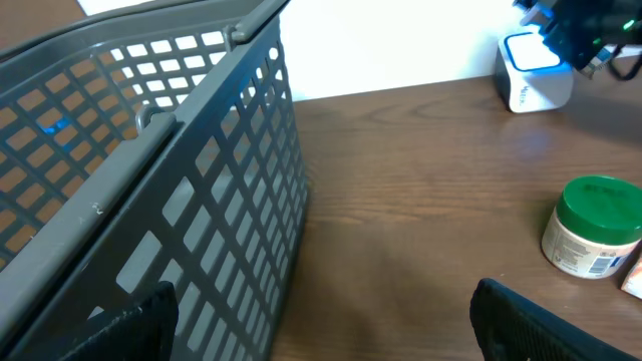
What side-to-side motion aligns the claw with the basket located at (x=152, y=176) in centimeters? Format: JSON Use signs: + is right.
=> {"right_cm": -6.4}
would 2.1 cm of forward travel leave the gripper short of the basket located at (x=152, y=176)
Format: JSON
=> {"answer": true}
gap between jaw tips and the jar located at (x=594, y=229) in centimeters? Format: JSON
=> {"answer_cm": 30.0}
